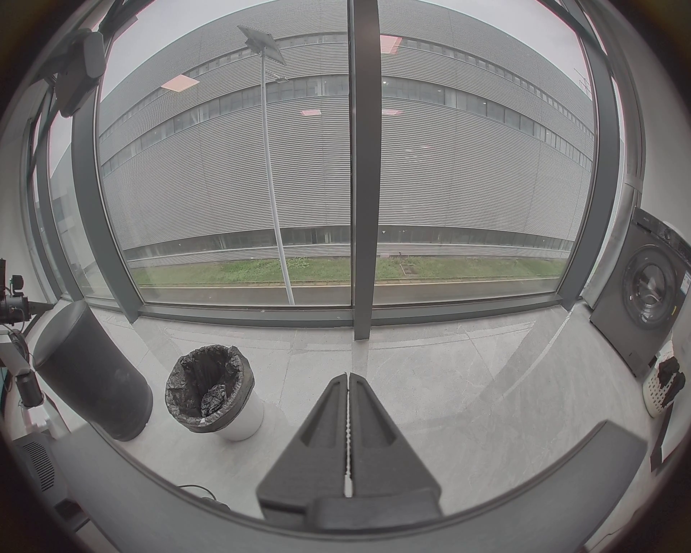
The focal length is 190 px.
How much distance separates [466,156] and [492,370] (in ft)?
2.749

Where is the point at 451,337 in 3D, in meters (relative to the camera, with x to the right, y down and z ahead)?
(0.484, 0.268, 0.756)

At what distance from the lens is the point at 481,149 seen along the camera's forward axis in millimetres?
524

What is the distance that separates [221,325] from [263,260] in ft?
1.382

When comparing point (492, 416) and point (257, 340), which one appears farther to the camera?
point (257, 340)

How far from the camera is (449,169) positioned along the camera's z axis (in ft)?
1.898

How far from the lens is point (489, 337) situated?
72.8 centimetres

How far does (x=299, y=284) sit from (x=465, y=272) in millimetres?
783

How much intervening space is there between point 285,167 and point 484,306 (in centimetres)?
112.7

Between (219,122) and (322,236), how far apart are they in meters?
0.599

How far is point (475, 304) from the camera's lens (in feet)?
2.852

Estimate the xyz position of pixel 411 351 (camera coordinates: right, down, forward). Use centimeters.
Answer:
(27.4, 29.9, 71.5)

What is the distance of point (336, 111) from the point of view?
1.623 ft

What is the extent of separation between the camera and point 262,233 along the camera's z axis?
71.5 centimetres

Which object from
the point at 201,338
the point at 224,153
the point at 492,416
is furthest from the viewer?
the point at 201,338

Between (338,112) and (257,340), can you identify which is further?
(257,340)

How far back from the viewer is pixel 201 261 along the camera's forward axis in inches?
30.19

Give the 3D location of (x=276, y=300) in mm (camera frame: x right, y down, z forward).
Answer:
(-327, 108, 877)

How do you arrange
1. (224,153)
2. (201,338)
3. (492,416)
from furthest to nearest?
1. (201,338)
2. (224,153)
3. (492,416)

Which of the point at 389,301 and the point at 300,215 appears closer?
the point at 300,215

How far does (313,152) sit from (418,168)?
0.372 m

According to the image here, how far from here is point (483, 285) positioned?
2.761 ft

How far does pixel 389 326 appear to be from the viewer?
0.840 m
